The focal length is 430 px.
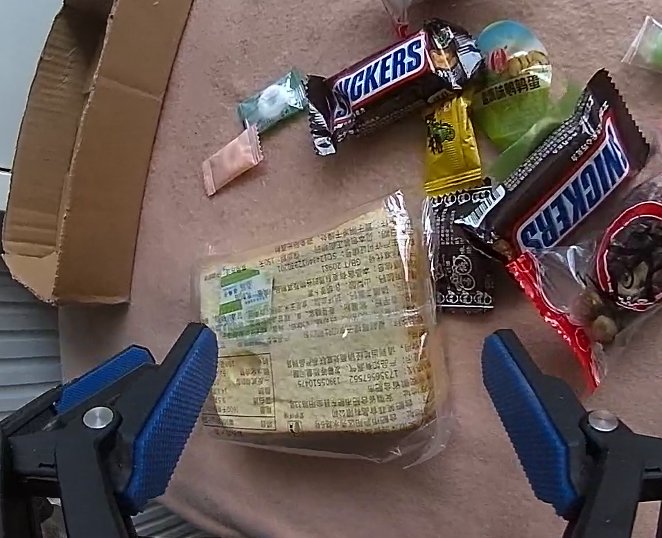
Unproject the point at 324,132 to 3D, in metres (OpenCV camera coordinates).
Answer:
(-0.003, -0.060, 0.182)

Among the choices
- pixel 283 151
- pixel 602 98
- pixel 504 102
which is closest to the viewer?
pixel 602 98

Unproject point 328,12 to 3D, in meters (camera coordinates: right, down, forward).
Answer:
(-0.002, -0.134, 0.196)

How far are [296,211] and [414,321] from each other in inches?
3.67

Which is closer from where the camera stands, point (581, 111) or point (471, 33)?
point (581, 111)

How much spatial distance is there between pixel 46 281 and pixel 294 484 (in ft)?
0.793

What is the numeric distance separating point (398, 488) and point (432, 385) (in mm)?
68

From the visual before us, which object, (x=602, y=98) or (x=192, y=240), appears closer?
(x=602, y=98)

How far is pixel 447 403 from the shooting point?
16.3cm

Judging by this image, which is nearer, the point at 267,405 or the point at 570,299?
the point at 570,299

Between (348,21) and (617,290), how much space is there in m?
0.174

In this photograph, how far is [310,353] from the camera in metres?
0.153

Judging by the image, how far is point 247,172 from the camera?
0.224 m

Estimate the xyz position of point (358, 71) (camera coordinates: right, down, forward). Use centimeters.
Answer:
(1.1, -8.3, 16.6)

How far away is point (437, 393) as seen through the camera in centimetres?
14.6

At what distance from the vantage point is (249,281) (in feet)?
0.578

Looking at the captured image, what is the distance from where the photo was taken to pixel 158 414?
82 millimetres

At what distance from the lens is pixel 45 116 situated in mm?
324

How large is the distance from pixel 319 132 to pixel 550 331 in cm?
12.7

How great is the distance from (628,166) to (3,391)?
0.672m

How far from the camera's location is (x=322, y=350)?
0.150 m

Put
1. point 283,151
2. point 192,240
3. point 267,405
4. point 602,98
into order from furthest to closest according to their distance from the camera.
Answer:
point 192,240 → point 283,151 → point 267,405 → point 602,98

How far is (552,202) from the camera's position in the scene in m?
0.121
